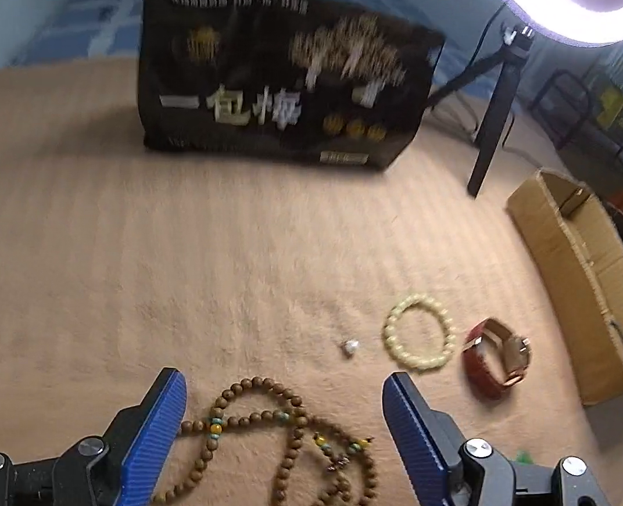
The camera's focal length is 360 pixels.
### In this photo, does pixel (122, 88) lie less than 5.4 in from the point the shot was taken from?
no

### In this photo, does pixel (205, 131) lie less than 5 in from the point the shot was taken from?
no

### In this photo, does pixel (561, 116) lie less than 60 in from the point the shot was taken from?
no

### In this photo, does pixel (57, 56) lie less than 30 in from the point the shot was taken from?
yes

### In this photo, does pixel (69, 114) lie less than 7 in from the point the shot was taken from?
no

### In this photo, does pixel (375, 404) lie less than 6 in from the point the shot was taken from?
no

